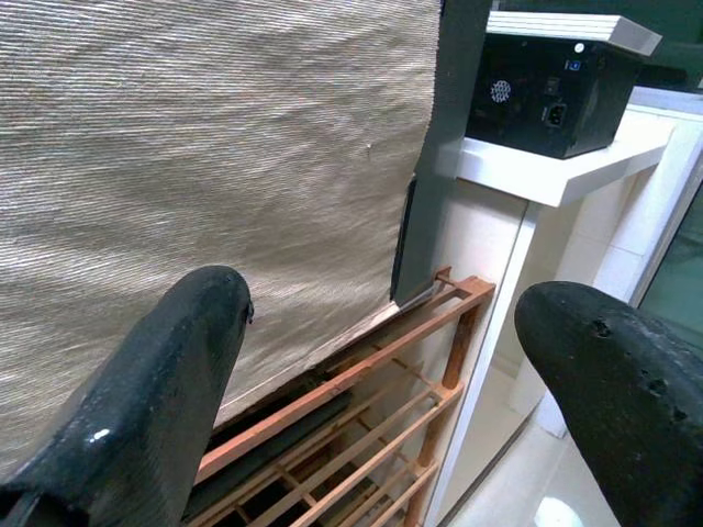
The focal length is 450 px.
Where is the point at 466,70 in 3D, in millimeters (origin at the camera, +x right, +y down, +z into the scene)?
(107, -169, 397)

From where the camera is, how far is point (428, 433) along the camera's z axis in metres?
0.707

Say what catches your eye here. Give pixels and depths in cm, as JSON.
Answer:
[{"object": "white tabletop", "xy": [549, 171], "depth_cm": 51.3}]

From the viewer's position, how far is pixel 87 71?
7.14 inches

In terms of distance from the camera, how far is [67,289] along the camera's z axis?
20.9cm

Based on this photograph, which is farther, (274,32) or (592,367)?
(274,32)

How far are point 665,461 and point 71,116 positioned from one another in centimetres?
22.3

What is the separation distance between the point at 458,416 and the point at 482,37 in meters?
0.553

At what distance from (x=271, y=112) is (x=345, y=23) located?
74 millimetres

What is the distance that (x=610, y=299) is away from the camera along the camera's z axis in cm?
7.9

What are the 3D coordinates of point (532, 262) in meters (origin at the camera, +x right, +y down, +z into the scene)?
(0.249, 0.012, 0.590)

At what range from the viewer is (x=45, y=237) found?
0.641ft

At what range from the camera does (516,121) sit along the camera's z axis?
60.4 cm

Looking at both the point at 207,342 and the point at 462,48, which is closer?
the point at 207,342

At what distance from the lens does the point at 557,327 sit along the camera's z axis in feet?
0.282

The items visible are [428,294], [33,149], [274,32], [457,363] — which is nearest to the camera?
[33,149]

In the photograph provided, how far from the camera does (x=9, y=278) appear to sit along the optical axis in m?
0.192

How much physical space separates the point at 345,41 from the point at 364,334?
26.1 centimetres
